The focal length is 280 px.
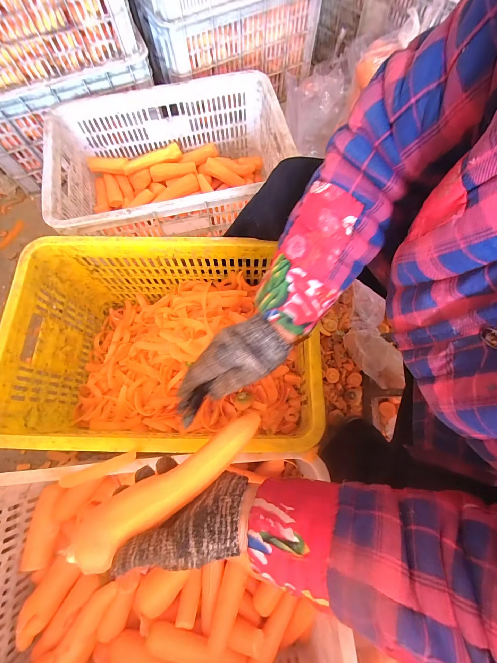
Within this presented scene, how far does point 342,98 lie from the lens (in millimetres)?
856

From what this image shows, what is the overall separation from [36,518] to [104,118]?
0.881 meters

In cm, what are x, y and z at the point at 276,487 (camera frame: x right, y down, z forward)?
(2.6, 14.7, 26.3)

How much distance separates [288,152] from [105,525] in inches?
27.51

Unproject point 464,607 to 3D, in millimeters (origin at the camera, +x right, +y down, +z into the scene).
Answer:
(140, 179, 181)

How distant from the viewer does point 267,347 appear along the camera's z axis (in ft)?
0.959

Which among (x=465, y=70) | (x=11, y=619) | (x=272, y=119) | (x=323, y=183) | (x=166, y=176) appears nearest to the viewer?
(x=465, y=70)

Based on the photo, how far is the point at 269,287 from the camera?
29.7 cm

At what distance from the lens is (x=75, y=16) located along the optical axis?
1.995ft

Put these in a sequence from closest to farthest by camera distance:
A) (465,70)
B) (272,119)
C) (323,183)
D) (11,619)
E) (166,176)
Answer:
1. (465,70)
2. (323,183)
3. (11,619)
4. (272,119)
5. (166,176)

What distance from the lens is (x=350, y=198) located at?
0.848 feet

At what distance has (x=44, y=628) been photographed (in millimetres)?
438

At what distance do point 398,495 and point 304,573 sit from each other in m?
0.103

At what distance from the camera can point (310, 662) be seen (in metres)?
0.459

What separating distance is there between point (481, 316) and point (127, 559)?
322 mm

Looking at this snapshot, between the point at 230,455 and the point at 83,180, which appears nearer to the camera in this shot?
the point at 230,455

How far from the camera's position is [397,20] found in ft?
2.760

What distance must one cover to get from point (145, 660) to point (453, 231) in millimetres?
675

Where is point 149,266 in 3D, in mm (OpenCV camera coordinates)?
(-207, -136, 581)

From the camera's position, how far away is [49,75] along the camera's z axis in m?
0.672

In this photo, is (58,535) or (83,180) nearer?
(58,535)

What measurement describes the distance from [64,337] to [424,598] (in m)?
0.679

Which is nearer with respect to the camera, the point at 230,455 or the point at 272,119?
the point at 230,455
